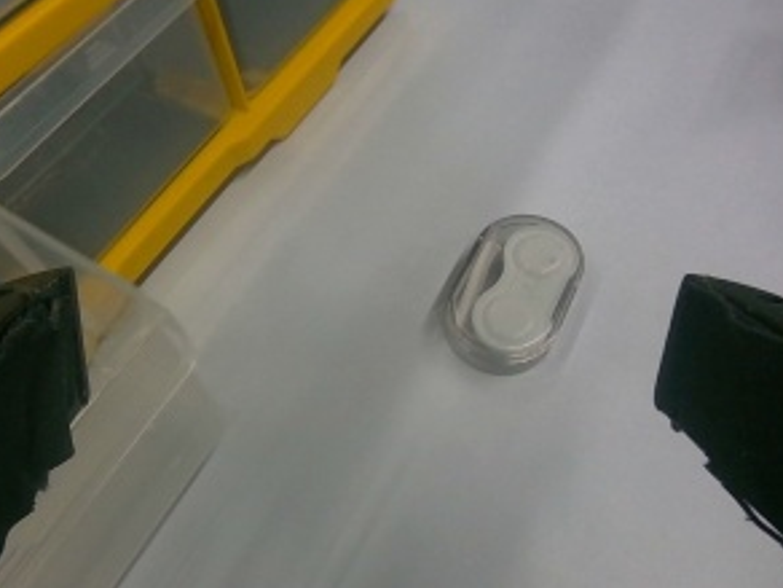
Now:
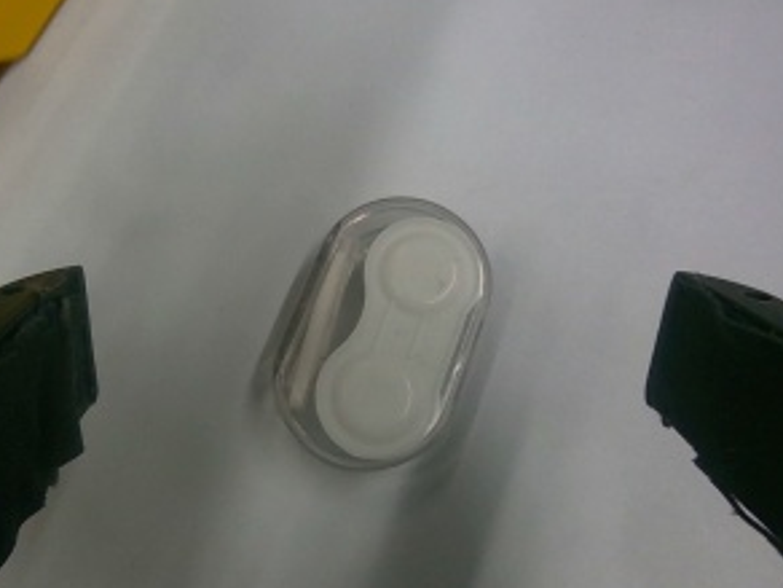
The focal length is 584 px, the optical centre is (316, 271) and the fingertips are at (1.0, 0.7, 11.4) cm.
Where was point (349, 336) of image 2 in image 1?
[494, 285]
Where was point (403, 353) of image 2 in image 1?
[527, 296]
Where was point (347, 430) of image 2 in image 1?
[491, 335]
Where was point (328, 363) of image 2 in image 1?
[482, 298]
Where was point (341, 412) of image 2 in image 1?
[488, 324]
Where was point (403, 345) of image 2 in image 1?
[527, 292]
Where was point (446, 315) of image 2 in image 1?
[554, 278]
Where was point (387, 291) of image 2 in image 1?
[518, 263]
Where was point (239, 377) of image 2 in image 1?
[418, 317]
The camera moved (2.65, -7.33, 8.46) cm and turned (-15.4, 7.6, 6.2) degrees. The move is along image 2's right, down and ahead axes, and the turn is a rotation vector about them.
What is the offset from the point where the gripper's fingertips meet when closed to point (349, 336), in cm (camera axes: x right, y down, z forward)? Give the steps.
Same point in image 1: (494, 285)
Lens distortion: small
Corrected for the turn = (494, 285) rotated by (15.4, -7.6, -6.2) degrees = (408, 112)
Disparity in y = 112 - 336 = -224 px
Pixels from centre = 112 - 271 = -159 px
Depth = (focal length · move down - pixels from centre · move ahead) / disparity = (584 · (-7.33) - (-159) · 8.46) / (-224) = (-4280.72 - (-1345.14)) / (-224) = -2935.58 / (-224) = 13.1 cm
Right of the camera = (x - centre x) · depth / focal length = (349 - 316) · 13.1 / 584 = 0.7 cm
Down from the camera = (y - centre y) · depth / focal length = (336 - 271) · 13.1 / 584 = 1.5 cm
Offset = (right, down, depth) - fingertips = (0.7, 1.5, 13.1) - (1.0, 0.7, 11.4) = (-0.3, 0.8, 1.7) cm
Is that point where the fingertips would close? maybe
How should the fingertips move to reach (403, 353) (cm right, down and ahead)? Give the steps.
Same point in image 1: (527, 296)
Lens distortion: small
Corrected for the turn = (527, 296) rotated by (15.4, -7.6, -6.2) degrees = (440, 120)
Disparity in y = 120 - 353 = -233 px
Pixels from centre = 120 - 271 = -151 px
Depth = (focal length · move down - pixels from centre · move ahead) / disparity = (584 · (-7.33) - (-151) · 8.46) / (-233) = (-4280.72 - (-1277.46)) / (-233) = -3003.26 / (-233) = 12.9 cm
Right of the camera = (x - centre x) · depth / focal length = (403 - 316) · 12.9 / 584 = 1.9 cm
Down from the camera = (y - centre y) · depth / focal length = (353 - 271) · 12.9 / 584 = 1.8 cm
Offset = (right, down, depth) - fingertips = (1.9, 1.8, 12.9) - (1.0, 0.7, 11.4) = (0.9, 1.1, 1.5) cm
Is that point where the fingertips would close? maybe
